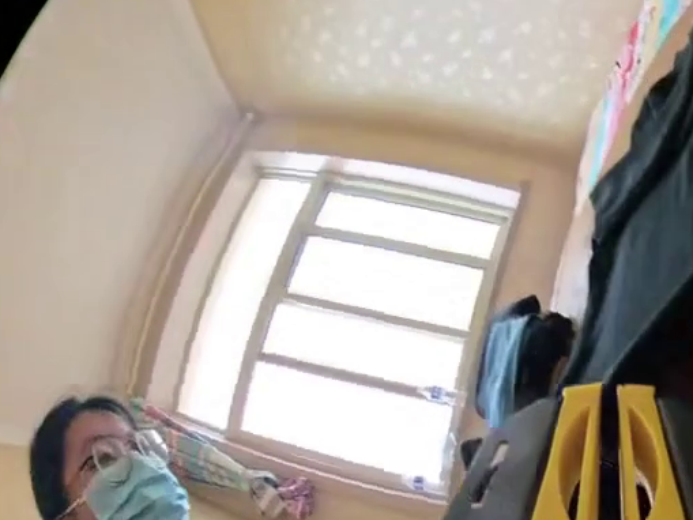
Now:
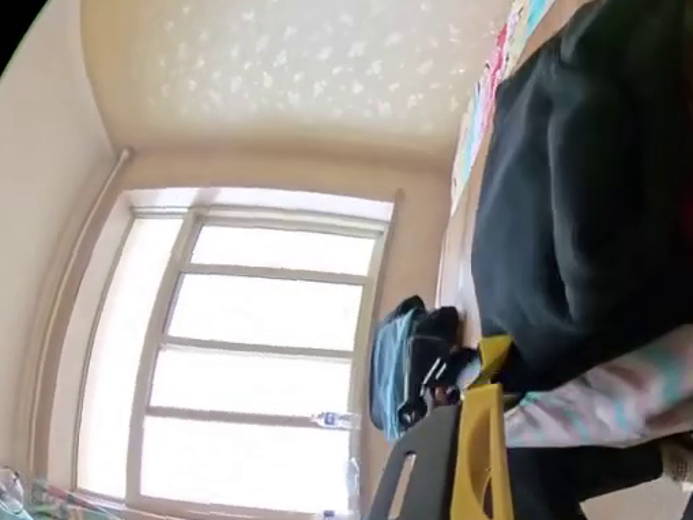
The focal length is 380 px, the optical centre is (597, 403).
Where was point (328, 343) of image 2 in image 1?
[444, 321]
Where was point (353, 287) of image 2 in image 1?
[474, 270]
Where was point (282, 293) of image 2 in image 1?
[404, 267]
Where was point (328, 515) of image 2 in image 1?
[418, 481]
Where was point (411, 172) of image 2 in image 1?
[539, 162]
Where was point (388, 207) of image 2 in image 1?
[514, 195]
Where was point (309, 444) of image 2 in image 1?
[413, 413]
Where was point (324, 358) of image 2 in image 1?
[439, 334]
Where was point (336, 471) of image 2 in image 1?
[434, 443]
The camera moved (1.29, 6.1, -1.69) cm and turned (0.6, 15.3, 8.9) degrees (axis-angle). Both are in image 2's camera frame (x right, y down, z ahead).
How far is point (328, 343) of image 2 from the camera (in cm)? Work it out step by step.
Same point in image 1: (444, 321)
Lens distortion: too large to triangulate
Estimated depth ≈ 198.0 cm
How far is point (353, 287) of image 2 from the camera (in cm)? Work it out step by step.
Same point in image 1: (474, 270)
Lens distortion: too large to triangulate
Estimated depth ≈ 208.9 cm
